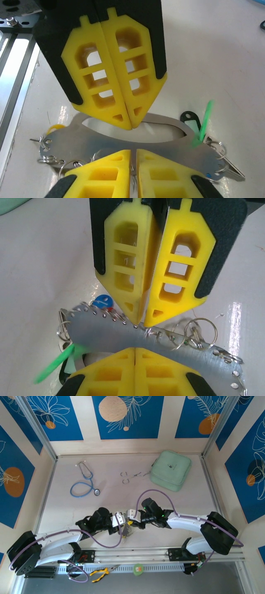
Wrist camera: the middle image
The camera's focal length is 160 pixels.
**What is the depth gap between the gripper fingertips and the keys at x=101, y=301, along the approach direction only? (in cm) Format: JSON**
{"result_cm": 10.1}

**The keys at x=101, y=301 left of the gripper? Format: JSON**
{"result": true}

